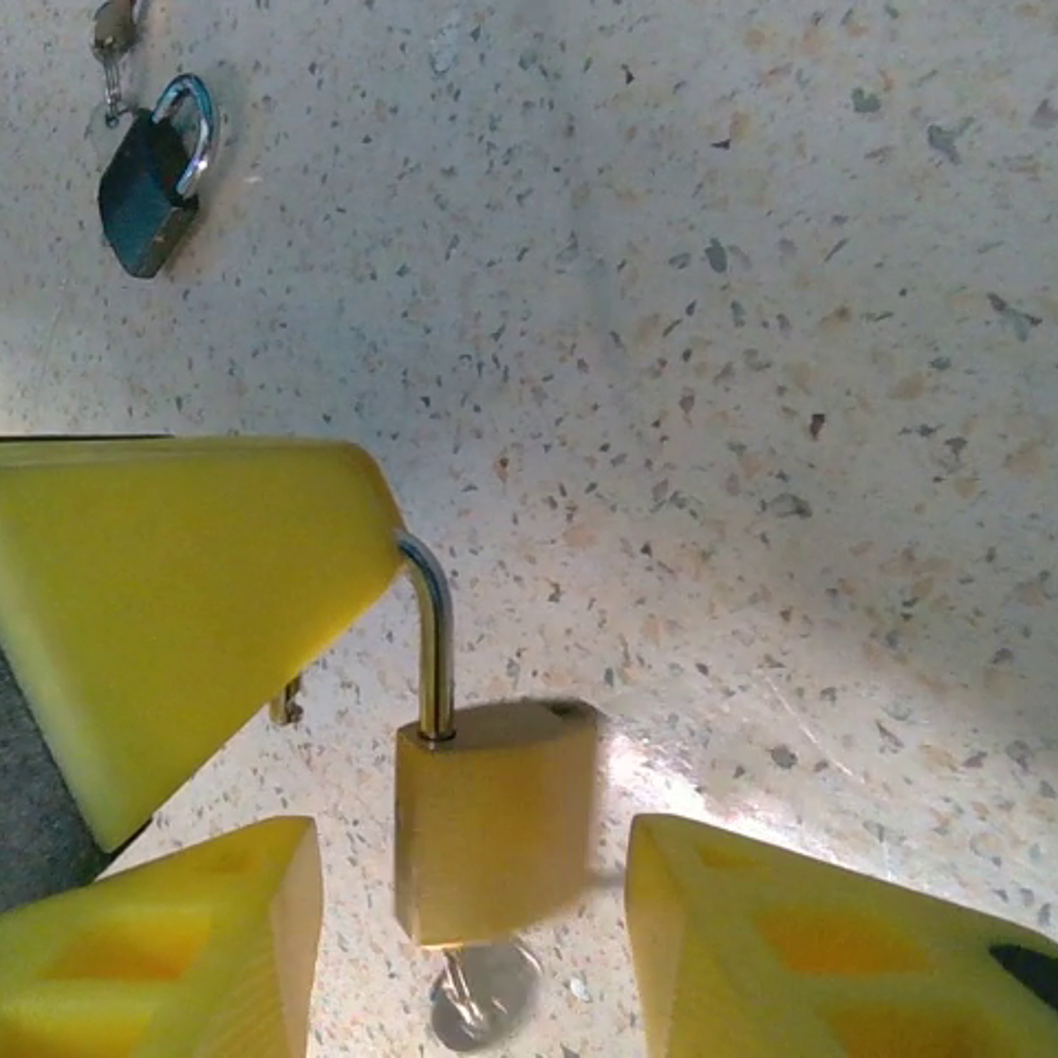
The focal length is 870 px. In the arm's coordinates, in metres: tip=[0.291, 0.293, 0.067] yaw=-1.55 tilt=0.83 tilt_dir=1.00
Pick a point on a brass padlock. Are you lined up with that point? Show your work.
Brass padlock: pixel (497, 821)
Where the gripper would land if lowered straight down: (496, 847)
Error right in the image ≈ 0.000 m
Error up in the image ≈ 0.002 m
Image right, in the arm's axes = (cos(yaw), sin(yaw)) = (cos(-1.55), sin(-1.55)) = (0.021, -1.000)
Image up, in the arm's axes = (-sin(yaw), cos(yaw)) = (1.000, 0.021)
Move = error right × image right + error up × image up = 0.000 × (0.021, -1.000) + 0.002 × (1.000, 0.021) = (0.002, 0.000) m
Goal = tip + move = (0.291, 0.293) + (0.002, 0.000) = (0.293, 0.293) m
Length of the move = √(0.002² + 0.000²) = 0.002 m
Lined up (within 0.02 m)? 0.002 < 0.02, so yes
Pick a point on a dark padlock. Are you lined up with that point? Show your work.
Dark padlock: pixel (153, 177)
Where the gripper would land if lowered straight down: (496, 847)
Error right in the image ≈ -0.140 m
Error up in the image ≈ 0.121 m
Image right, in the arm's axes = (cos(yaw), sin(yaw)) = (cos(-1.55), sin(-1.55)) = (0.021, -1.000)
Image up, in the arm's axes = (-sin(yaw), cos(yaw)) = (1.000, 0.021)
Move = error right × image right + error up × image up = -0.140 × (0.021, -1.000) + 0.121 × (1.000, 0.021) = (0.118, 0.143) m
Goal = tip + move = (0.291, 0.293) + (0.118, 0.143) = (0.409, 0.436) m
Length of the move = √(0.118² + 0.143²) = 0.185 m
Lined up (within 0.02 m)? 0.185 ≥ 0.02, so no
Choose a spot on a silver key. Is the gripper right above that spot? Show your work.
Silver key: pixel (490, 997)
Where the gripper would land if lowered straight down: (496, 847)
Error right in the image ≈ -0.047 m
Error up in the image ≈ -0.059 m
Image right, in the arm's axes = (cos(yaw), sin(yaw)) = (cos(-1.55), sin(-1.55)) = (0.021, -1.000)
Image up, in the arm's axes = (-sin(yaw), cos(yaw)) = (1.000, 0.021)
Move = error right × image right + error up × image up = -0.047 × (0.021, -1.000) + (-0.059) × (1.000, 0.021) = (-0.060, 0.046) m
Goal = tip + move = (0.291, 0.293) + (-0.060, 0.046) = (0.231, 0.339) m
Length of the move = √((-0.060)² + 0.046²) = 0.076 m
Lined up (within 0.02 m)? 0.076 ≥ 0.02, so no
